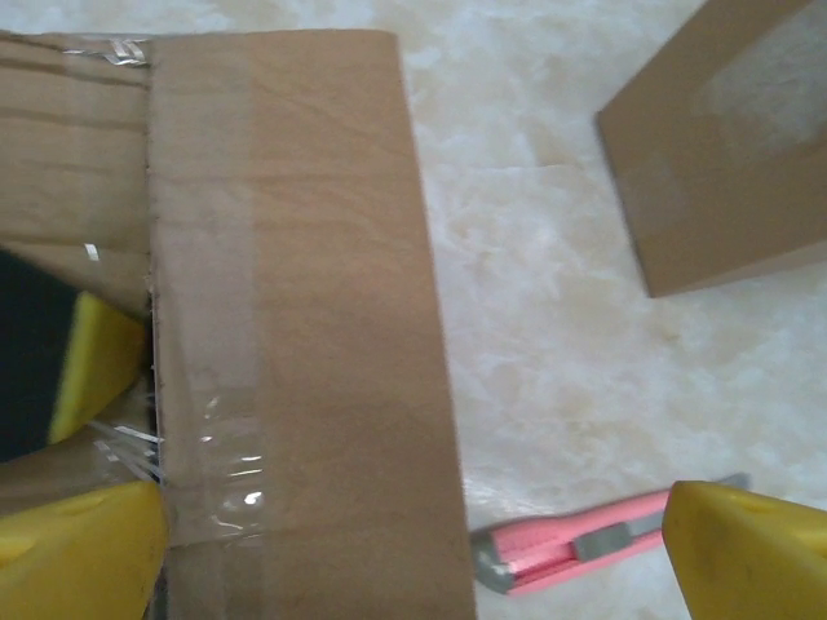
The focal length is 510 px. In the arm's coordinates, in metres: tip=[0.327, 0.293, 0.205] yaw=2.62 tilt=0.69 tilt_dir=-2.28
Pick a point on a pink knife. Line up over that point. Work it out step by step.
Pink knife: pixel (526, 556)
Spot straight below the gripper: (397, 489)
Gap right in the image ~ 0.091 m
Gap up in the image ~ -0.055 m
Image right, in the arm's axes = (cos(yaw), sin(yaw)) = (cos(2.62), sin(2.62)) = (-0.867, 0.498)
Image up, in the arm's axes = (-sin(yaw), cos(yaw)) = (-0.498, -0.867)
Move = gap right * image right + gap up * image up = 0.091 * (-0.867, 0.498) + (-0.055) * (-0.498, -0.867) = (-0.052, 0.093) m
Goal = tip + move = (0.327, 0.293) + (-0.052, 0.093) = (0.275, 0.386) m
Length of the move = sqrt((-0.052)**2 + 0.093**2) = 0.107 m
Lined up before moving (within 0.02 m)? 0.107 >= 0.02, so no
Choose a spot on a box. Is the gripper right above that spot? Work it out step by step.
Box: pixel (716, 132)
Spot straight below the gripper: (397, 489)
Gap right in the image ~ 0.171 m
Gap up in the image ~ 0.160 m
Image right, in the arm's axes = (cos(yaw), sin(yaw)) = (cos(2.62), sin(2.62)) = (-0.867, 0.498)
Image up, in the arm's axes = (-sin(yaw), cos(yaw)) = (-0.498, -0.867)
Move = gap right * image right + gap up * image up = 0.171 * (-0.867, 0.498) + 0.160 * (-0.498, -0.867) = (-0.228, -0.054) m
Goal = tip + move = (0.327, 0.293) + (-0.228, -0.054) = (0.099, 0.239) m
Length of the move = sqrt((-0.228)**2 + (-0.054)**2) = 0.234 m
Lined up (within 0.02 m)? 0.234 >= 0.02, so no
